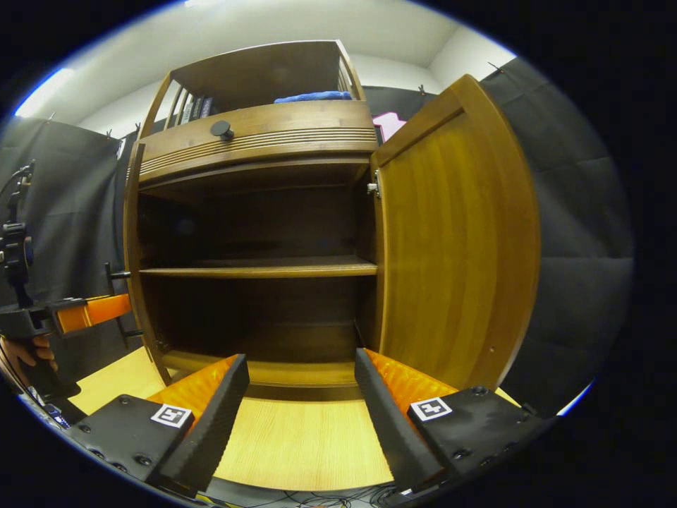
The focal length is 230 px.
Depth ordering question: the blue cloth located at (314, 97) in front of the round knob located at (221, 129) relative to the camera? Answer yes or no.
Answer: no
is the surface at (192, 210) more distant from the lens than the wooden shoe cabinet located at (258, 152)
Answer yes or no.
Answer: yes
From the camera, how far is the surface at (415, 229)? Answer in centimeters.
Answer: It's about 26.2 cm away.
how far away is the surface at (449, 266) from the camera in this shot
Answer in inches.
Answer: 7.8 in, roughly.
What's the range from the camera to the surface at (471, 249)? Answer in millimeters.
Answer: 165 mm or so.
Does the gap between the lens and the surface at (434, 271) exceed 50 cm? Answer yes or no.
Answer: no
